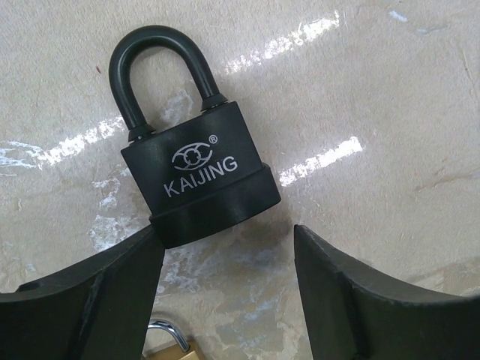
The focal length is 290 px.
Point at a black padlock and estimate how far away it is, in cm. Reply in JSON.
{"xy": [204, 180], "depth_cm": 11.9}
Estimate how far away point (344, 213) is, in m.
0.16
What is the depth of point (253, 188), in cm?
12.2
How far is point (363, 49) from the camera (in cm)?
13.8
